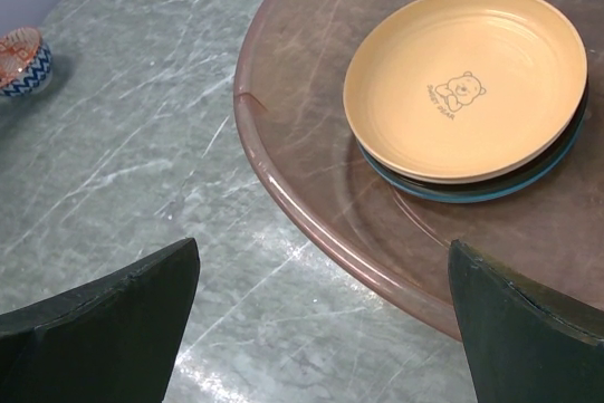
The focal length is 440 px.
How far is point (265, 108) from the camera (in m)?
0.313
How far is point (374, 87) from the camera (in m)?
0.409
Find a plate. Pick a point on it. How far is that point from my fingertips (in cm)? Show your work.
Where the fingertips would meet: at (321, 251), depth ≈ 14.9 cm
Plate: at (466, 82), depth ≈ 39.1 cm
Ahead = object depth - fingertip depth = 39.1 - 14.9 = 24.2 cm
Right of the fingertips ≈ 12.1 cm
Down from the fingertips ≈ -12.1 cm
Total distance = √(ahead² + right² + down²) = √(24.2² + 12.1² + (-12.1)²) = 29.6 cm
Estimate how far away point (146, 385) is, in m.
0.111
